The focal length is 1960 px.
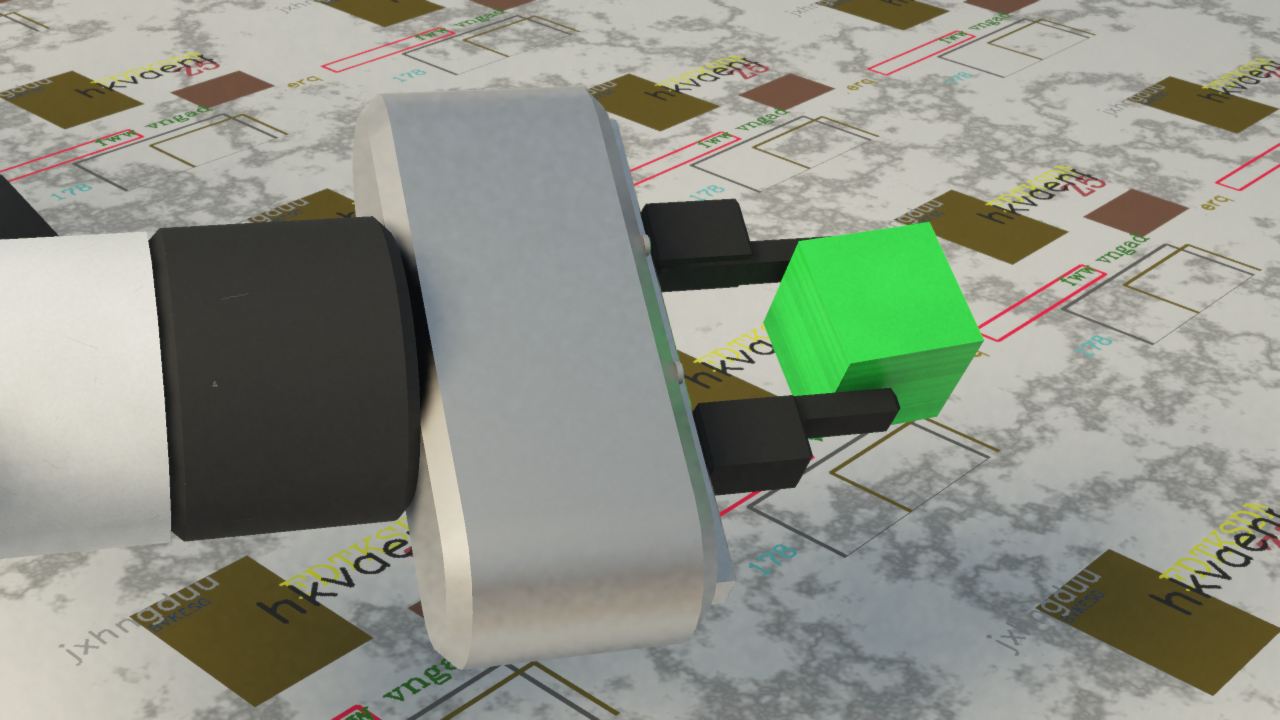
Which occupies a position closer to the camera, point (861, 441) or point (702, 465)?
point (702, 465)

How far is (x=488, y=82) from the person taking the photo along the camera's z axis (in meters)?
0.976

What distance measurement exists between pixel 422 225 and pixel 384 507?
62 millimetres

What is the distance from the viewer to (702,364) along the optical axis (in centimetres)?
73.5

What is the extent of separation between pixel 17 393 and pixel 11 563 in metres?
0.257

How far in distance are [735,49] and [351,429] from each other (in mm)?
660

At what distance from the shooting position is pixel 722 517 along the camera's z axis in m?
0.647

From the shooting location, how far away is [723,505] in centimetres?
65.4

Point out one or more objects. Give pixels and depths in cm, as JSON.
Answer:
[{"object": "block", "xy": [874, 319], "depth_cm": 44.2}]

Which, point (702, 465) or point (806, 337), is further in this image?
point (806, 337)

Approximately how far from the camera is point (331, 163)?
886mm

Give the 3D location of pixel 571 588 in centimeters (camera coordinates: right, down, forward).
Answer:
(-1.4, 4.6, 39.3)

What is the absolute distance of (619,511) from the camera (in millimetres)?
397

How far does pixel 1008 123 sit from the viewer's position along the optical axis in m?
0.946

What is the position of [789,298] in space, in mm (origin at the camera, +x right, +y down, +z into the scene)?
(35, -14, 461)

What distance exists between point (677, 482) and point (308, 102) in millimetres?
589

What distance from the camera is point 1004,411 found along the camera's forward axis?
27.99 inches

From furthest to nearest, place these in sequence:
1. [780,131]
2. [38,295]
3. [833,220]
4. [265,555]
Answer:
[780,131], [833,220], [265,555], [38,295]
